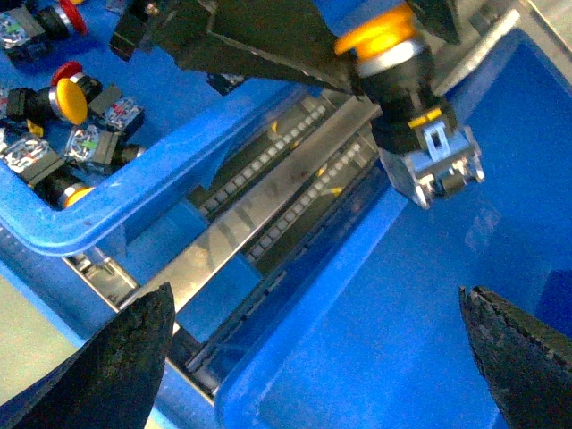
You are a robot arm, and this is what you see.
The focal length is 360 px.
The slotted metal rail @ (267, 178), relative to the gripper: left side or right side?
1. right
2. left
2
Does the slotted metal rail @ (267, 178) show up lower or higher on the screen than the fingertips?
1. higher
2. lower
1
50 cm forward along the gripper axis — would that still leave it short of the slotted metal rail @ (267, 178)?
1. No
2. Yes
1
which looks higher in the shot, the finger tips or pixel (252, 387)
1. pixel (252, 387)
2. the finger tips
2
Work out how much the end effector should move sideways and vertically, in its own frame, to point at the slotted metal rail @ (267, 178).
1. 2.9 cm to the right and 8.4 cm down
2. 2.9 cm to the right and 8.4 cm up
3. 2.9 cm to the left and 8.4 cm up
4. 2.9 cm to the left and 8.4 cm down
4
